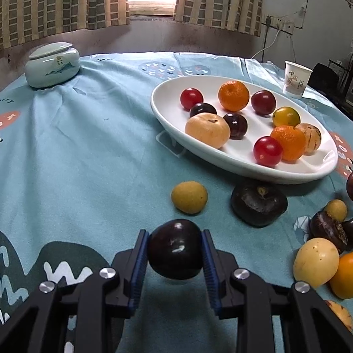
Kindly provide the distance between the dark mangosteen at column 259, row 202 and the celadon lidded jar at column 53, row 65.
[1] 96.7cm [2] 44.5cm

[2] 44.5cm

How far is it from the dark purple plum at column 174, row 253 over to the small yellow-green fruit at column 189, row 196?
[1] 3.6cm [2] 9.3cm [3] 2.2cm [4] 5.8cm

[4] 5.8cm

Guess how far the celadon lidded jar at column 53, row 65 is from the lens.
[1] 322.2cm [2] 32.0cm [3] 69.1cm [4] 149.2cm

[2] 32.0cm

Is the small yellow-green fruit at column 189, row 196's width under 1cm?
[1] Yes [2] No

[2] No

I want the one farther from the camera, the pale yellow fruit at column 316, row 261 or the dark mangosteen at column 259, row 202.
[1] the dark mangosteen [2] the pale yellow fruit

[1] the dark mangosteen

